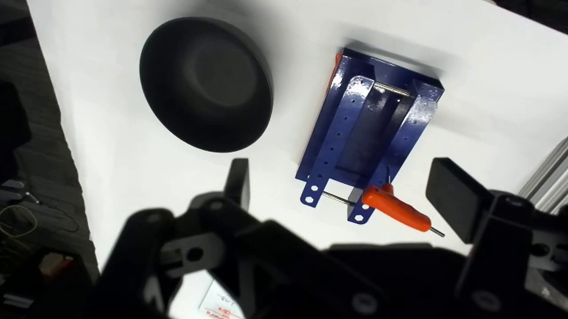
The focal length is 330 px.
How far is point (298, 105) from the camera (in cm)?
46.5
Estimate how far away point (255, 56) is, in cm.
35.6
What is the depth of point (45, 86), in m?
1.871
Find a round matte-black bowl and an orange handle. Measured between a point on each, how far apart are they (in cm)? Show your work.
Round matte-black bowl: pixel (204, 68), depth: about 45.0 cm
Orange handle: pixel (379, 198), depth: about 35.1 cm
Offset in the image plane: about 27.3 cm
Depth offset = 45.0 - 35.1 = 9.9 cm
Distance = sqrt(offset in the image plane^2 + depth offset^2) = sqrt(27.3^2 + 9.9^2) = 29.0 cm
